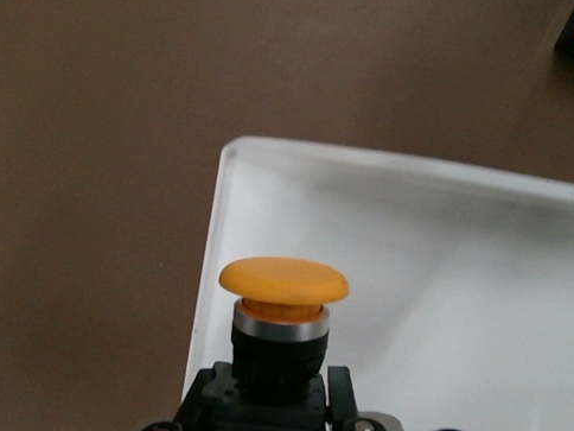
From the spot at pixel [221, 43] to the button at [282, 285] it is 32 centimetres.
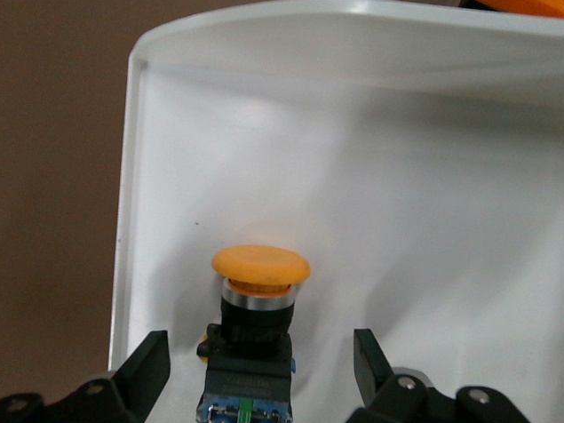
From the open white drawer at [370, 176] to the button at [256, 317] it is 8 centimetres.
